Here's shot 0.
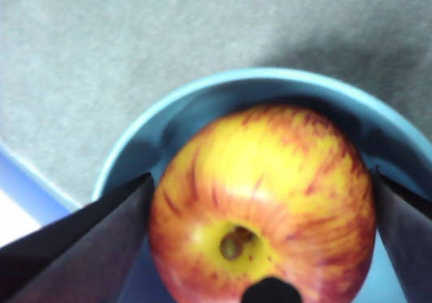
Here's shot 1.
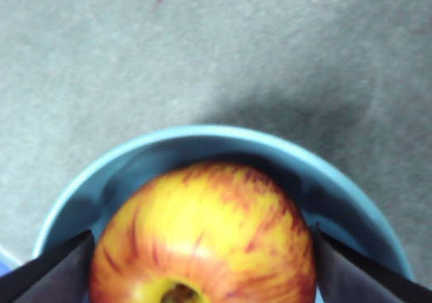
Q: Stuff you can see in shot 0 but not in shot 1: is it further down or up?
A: Down.
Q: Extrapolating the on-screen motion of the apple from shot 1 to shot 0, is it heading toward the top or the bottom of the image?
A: The top.
